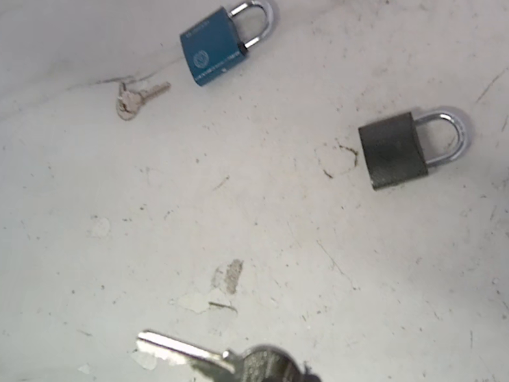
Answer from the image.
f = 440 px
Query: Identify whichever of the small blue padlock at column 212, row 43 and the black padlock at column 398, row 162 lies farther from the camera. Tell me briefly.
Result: The small blue padlock is farther.
